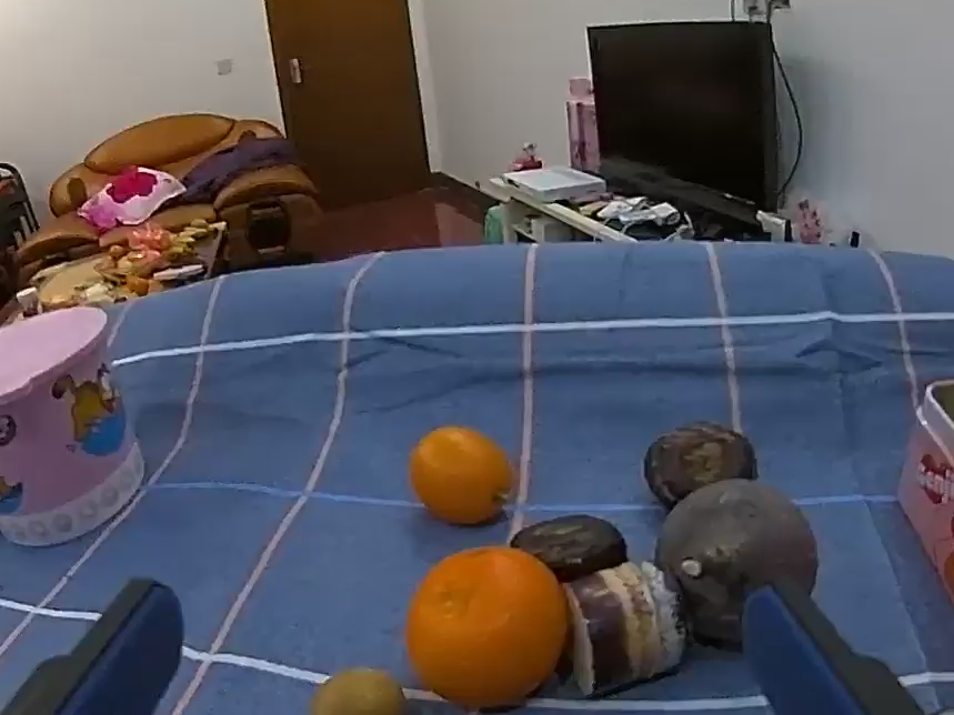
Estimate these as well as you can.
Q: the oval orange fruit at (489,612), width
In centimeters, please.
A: approx. 4 cm
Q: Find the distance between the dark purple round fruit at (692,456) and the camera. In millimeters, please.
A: approx. 241 mm
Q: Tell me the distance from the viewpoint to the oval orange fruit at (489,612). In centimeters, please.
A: approx. 17 cm
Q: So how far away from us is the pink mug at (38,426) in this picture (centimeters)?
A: approx. 25 cm
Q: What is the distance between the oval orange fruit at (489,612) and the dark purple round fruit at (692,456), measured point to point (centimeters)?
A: approx. 11 cm
